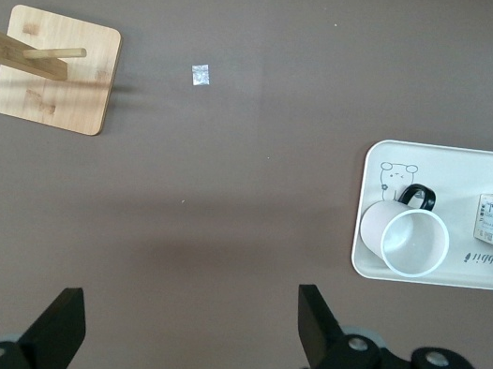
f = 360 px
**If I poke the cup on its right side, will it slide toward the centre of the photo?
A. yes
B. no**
A. yes

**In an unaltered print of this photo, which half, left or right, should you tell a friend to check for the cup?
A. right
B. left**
A. right

